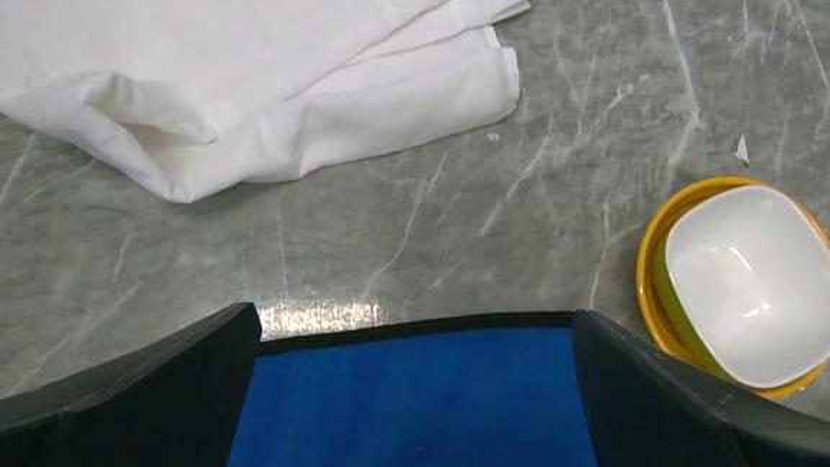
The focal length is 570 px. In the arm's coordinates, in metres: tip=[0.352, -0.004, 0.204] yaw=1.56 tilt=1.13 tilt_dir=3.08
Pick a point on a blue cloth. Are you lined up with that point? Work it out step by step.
Blue cloth: pixel (417, 464)
Going straight down, the gripper lands at: (387, 360)
Gap right in the picture ≈ 0.019 m
Gap up in the picture ≈ -0.058 m
Picture right, in the arm's axes = (cos(yaw), sin(yaw)) = (cos(1.56), sin(1.56)) = (0.011, 1.000)
Picture up, in the arm's axes = (-sin(yaw), cos(yaw)) = (-1.000, 0.011)
Move = gap right × picture right + gap up × picture up = 0.019 × (0.011, 1.000) + (-0.058) × (-1.000, 0.011) = (0.058, 0.018) m
Target = tip + move = (0.352, -0.004) + (0.058, 0.018) = (0.410, 0.014) m
Length of the move = √(0.058² + 0.018²) = 0.061 m
Lined up (within 0.02 m)? 0.061 ≥ 0.02, so no
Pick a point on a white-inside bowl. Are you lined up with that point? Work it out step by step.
White-inside bowl: pixel (760, 286)
Going straight down, the gripper lands at: (387, 360)
Gap right in the picture ≈ 0.224 m
Gap up in the picture ≈ 0.047 m
Picture right, in the arm's axes = (cos(yaw), sin(yaw)) = (cos(1.56), sin(1.56)) = (0.011, 1.000)
Picture up, in the arm's axes = (-sin(yaw), cos(yaw)) = (-1.000, 0.011)
Move = gap right × picture right + gap up × picture up = 0.224 × (0.011, 1.000) + 0.047 × (-1.000, 0.011) = (-0.045, 0.225) m
Target = tip + move = (0.352, -0.004) + (-0.045, 0.225) = (0.307, 0.221) m
Length of the move = √((-0.045)² + 0.225²) = 0.229 m
Lined up (within 0.02 m)? 0.229 ≥ 0.02, so no
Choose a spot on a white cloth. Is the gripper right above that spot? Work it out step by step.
White cloth: pixel (180, 39)
Going straight down, the gripper lands at: (387, 360)
Gap right in the picture ≈ -0.133 m
Gap up in the picture ≈ 0.185 m
Picture right, in the arm's axes = (cos(yaw), sin(yaw)) = (cos(1.56), sin(1.56)) = (0.011, 1.000)
Picture up, in the arm's axes = (-sin(yaw), cos(yaw)) = (-1.000, 0.011)
Move = gap right × picture right + gap up × picture up = -0.133 × (0.011, 1.000) + 0.185 × (-1.000, 0.011) = (-0.186, -0.131) m
Target = tip + move = (0.352, -0.004) + (-0.186, -0.131) = (0.166, -0.135) m
Length of the move = √((-0.186)² + (-0.131)²) = 0.228 m
Lined up (within 0.02 m)? 0.228 ≥ 0.02, so no
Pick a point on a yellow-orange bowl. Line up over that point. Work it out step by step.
Yellow-orange bowl: pixel (660, 327)
Going straight down, the gripper lands at: (387, 360)
Gap right in the picture ≈ 0.148 m
Gap up in the picture ≈ 0.019 m
Picture right, in the arm's axes = (cos(yaw), sin(yaw)) = (cos(1.56), sin(1.56)) = (0.011, 1.000)
Picture up, in the arm's axes = (-sin(yaw), cos(yaw)) = (-1.000, 0.011)
Move = gap right × picture right + gap up × picture up = 0.148 × (0.011, 1.000) + 0.019 × (-1.000, 0.011) = (-0.017, 0.148) m
Target = tip + move = (0.352, -0.004) + (-0.017, 0.148) = (0.335, 0.144) m
Length of the move = √((-0.017)² + 0.148²) = 0.149 m
Lined up before moving (within 0.02 m)? 0.149 ≥ 0.02, so no
